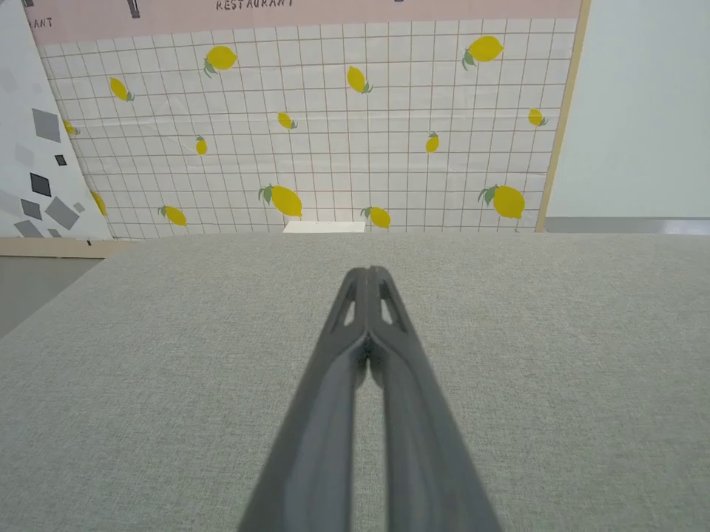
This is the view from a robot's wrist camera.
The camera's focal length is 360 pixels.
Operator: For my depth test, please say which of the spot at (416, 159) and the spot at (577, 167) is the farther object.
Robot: spot at (577, 167)
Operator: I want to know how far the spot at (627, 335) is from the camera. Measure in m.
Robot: 0.289
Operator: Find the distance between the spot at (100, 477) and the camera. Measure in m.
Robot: 0.223
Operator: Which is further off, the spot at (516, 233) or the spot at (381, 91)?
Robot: spot at (381, 91)
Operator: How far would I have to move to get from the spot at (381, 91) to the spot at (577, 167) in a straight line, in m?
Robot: 0.656
